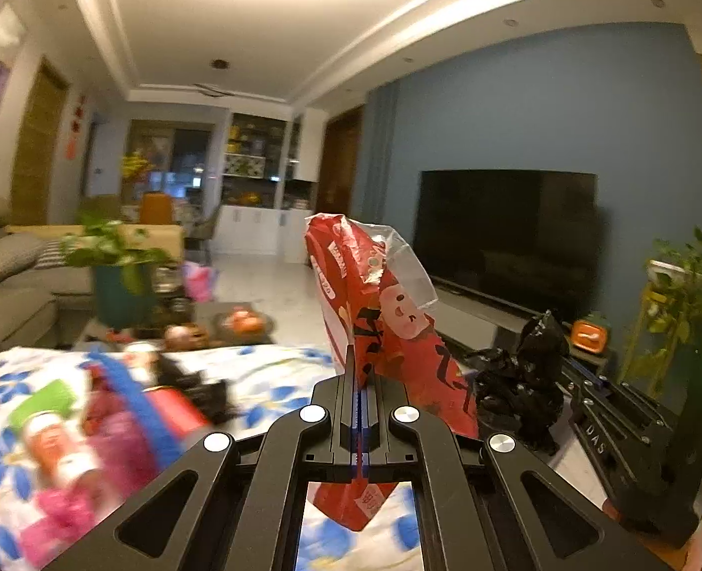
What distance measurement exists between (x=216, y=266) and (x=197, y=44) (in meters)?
2.844

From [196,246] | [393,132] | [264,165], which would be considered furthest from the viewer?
[264,165]

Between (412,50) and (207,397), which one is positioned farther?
(412,50)

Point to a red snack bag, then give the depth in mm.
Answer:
(388, 341), 119 mm

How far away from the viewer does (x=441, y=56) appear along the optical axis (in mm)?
2164

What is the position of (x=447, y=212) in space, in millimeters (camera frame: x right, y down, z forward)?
(710, -538, 2143)

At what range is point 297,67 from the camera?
3117mm

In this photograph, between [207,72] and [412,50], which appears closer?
[412,50]

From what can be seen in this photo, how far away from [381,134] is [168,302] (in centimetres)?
295.9

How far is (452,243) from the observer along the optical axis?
83.10 inches

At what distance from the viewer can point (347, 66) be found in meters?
2.916

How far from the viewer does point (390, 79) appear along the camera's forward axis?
2881 millimetres

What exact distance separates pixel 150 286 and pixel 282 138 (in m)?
4.941

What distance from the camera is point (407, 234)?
2.807 m

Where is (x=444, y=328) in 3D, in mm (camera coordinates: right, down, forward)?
(588, 271, 1863)

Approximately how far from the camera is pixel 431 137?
97.08 inches

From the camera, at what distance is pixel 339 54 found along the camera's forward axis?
2.711m

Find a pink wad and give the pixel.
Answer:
(57, 517)

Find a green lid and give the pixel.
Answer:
(49, 401)

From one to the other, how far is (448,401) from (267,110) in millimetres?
5461
